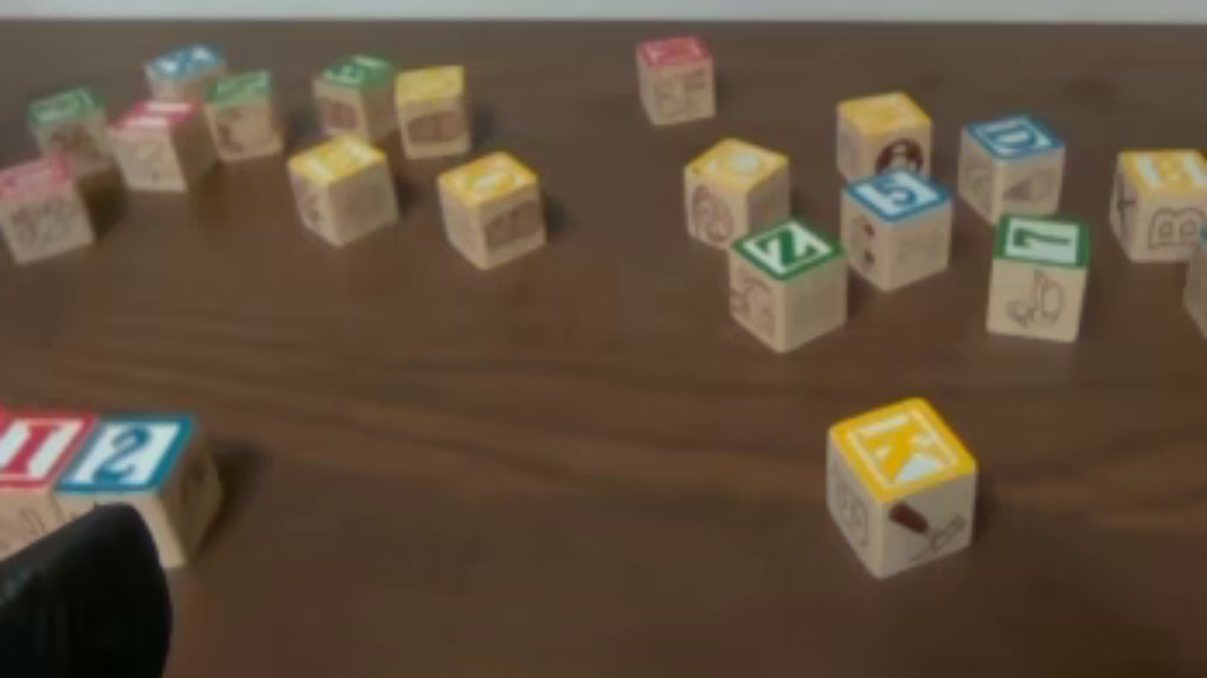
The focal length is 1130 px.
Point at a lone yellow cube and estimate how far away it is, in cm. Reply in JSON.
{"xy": [900, 486], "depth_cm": 28.9}
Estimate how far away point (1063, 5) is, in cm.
59.9
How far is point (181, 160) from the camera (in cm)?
48.9
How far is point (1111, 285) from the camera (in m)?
0.403
